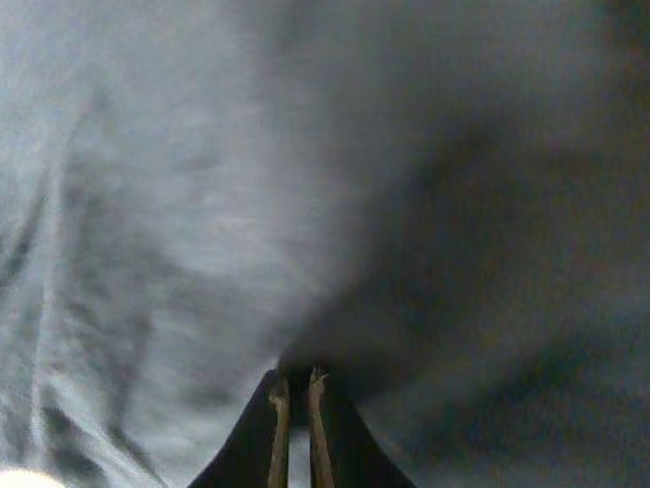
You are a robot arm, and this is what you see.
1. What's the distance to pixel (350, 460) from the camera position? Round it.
Relative to the camera, pixel (350, 460) sits at a depth of 6 centimetres.
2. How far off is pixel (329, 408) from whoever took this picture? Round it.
The distance from the camera to pixel (329, 408) is 8 centimetres.
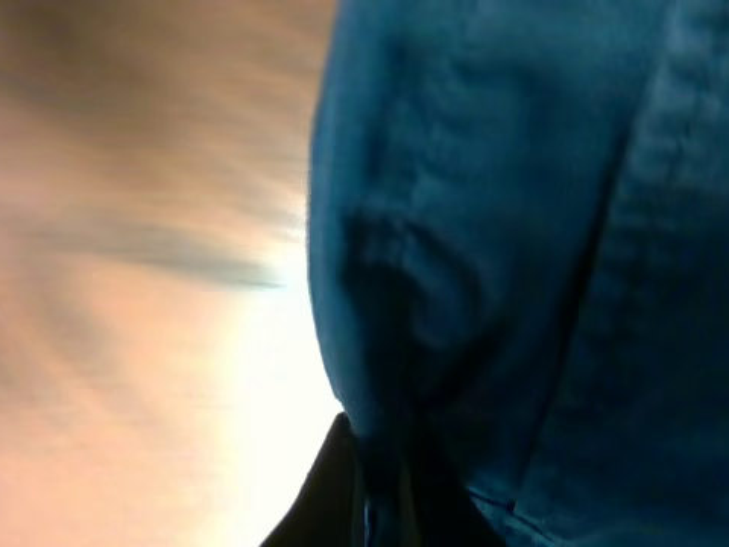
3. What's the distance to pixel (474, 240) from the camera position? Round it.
Relative to the camera, pixel (474, 240) sits at a depth of 9 centimetres.
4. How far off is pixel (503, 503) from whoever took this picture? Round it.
The distance from the camera to pixel (503, 503) is 10 centimetres.
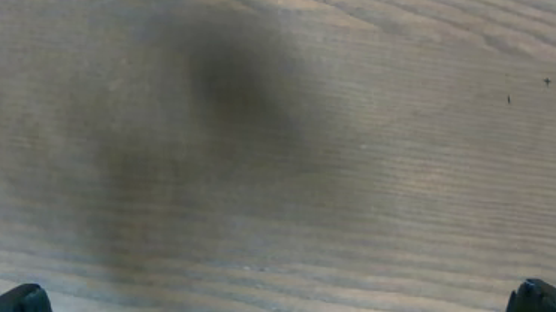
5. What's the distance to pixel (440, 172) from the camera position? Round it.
Relative to the camera, pixel (440, 172) sits at a depth of 30 centimetres.
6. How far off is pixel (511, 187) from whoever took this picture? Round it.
The distance from the camera to pixel (511, 187) is 31 centimetres.
